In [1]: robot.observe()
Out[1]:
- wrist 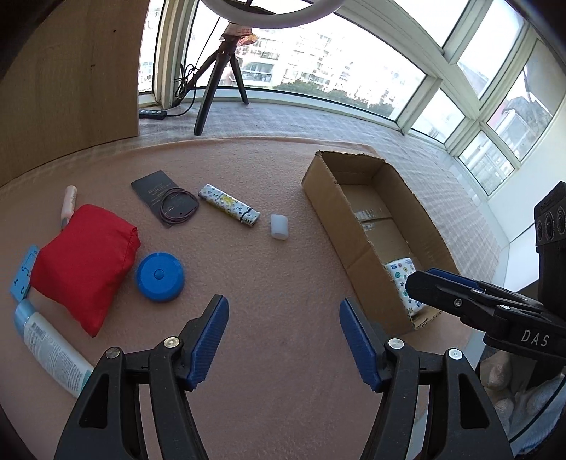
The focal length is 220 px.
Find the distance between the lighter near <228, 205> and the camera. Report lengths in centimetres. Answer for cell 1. about 26.9 cm
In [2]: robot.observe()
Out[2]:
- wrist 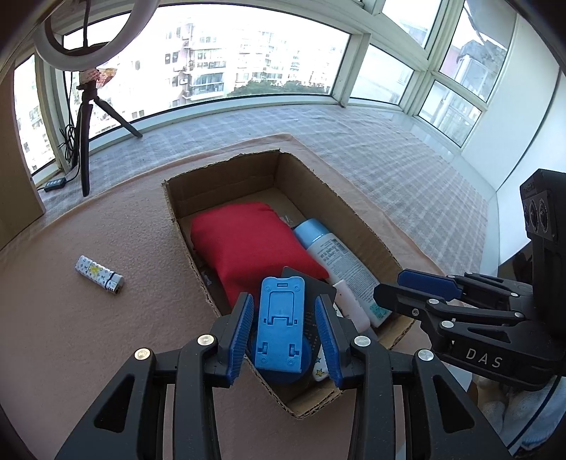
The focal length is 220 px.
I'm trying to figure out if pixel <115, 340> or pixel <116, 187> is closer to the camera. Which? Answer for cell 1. pixel <115, 340>
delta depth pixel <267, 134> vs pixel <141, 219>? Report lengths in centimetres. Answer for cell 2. about 19.9 cm
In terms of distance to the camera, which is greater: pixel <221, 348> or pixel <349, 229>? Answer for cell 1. pixel <349, 229>
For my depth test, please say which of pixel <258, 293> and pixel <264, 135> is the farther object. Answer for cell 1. pixel <264, 135>
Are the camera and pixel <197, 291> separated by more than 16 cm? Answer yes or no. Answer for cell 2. yes
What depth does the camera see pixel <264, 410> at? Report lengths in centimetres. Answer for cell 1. about 16.4 cm
